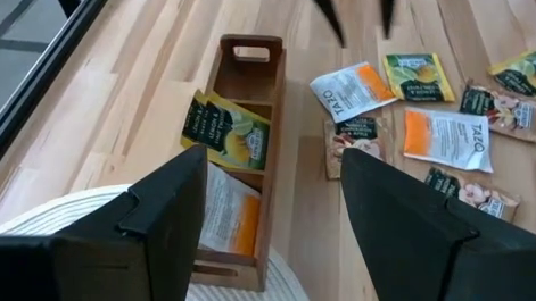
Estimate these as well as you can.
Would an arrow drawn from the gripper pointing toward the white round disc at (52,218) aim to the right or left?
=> left
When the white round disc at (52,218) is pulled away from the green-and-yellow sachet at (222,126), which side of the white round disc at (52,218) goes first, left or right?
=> left
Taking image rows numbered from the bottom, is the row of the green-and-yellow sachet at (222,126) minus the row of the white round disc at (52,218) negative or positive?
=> positive
